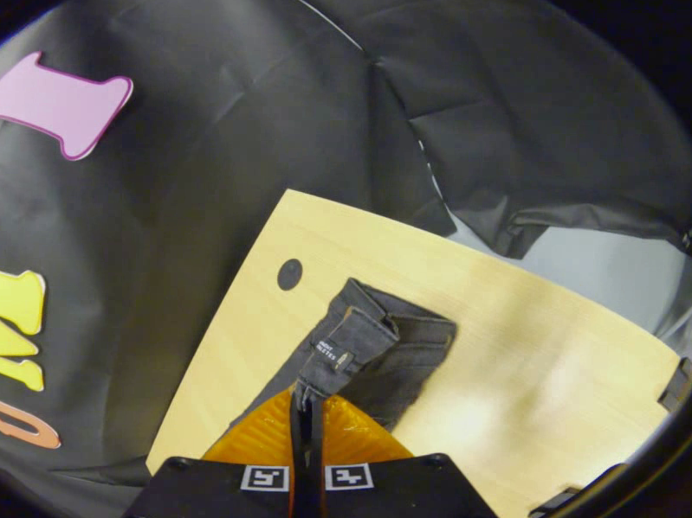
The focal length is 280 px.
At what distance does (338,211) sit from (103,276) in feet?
1.38

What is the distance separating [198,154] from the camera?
0.39 metres

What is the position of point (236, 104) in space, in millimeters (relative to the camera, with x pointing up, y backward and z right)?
(315, -389, -179)

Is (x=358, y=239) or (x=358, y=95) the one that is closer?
(x=358, y=239)

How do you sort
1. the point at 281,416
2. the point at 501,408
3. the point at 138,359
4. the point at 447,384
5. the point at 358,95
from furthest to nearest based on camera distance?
the point at 358,95 → the point at 138,359 → the point at 447,384 → the point at 501,408 → the point at 281,416

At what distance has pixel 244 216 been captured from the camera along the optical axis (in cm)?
50.1

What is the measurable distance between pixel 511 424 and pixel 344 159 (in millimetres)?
605

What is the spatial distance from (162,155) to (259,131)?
0.18 metres

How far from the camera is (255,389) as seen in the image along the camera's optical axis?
15.53 inches

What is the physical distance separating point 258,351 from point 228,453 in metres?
0.39

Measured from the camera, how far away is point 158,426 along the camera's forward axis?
510 mm

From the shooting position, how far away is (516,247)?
94.5cm

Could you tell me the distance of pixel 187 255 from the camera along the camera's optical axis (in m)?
0.44

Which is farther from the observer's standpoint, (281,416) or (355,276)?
(355,276)

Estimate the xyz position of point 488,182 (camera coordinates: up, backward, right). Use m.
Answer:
(0.290, -0.805, 0.483)

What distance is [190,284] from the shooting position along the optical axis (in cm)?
46.7

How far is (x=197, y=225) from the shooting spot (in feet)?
1.44

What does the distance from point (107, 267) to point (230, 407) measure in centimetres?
36.2

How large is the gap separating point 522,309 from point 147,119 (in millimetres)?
576

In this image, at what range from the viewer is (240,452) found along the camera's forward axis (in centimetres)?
6.6

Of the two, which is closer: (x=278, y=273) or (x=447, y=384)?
(x=447, y=384)

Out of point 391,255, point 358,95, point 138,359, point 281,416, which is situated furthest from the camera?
point 358,95

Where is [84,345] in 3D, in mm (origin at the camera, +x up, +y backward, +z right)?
(-184, -322, -488)
